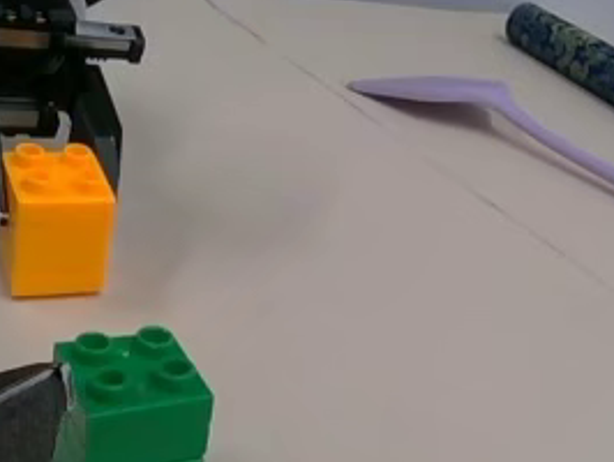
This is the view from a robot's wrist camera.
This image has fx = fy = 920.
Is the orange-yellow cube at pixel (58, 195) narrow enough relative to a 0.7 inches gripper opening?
no
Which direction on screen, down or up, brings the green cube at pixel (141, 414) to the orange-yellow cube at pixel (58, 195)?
up
